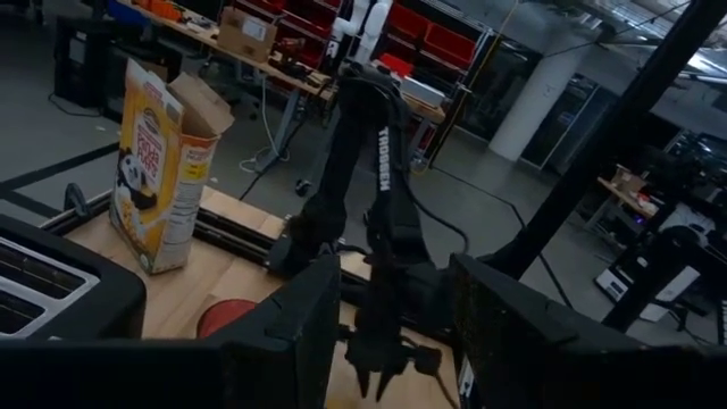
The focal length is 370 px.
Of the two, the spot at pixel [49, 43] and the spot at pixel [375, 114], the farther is the spot at pixel [49, 43].
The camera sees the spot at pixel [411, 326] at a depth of 76 centimetres.
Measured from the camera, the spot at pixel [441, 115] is 247 centimetres away.
